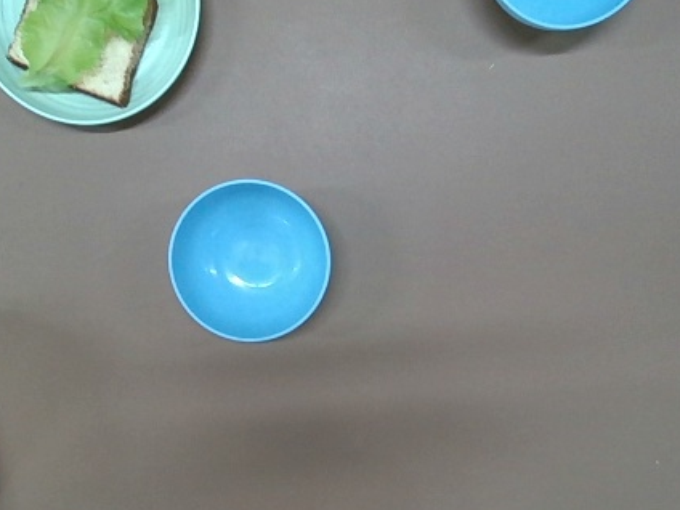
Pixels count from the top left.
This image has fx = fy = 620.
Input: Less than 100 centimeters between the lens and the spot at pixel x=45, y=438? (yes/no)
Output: yes
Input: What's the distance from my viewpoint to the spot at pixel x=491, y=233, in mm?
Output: Maybe 557 millimeters.
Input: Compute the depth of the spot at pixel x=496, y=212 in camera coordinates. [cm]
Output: 55.5 centimeters.
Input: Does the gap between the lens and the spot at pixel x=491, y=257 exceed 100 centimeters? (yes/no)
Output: no
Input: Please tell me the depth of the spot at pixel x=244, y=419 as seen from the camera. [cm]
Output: 57.3 centimeters or so.
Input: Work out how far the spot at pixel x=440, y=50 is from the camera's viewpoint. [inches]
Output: It's roughly 21.4 inches from the lens.
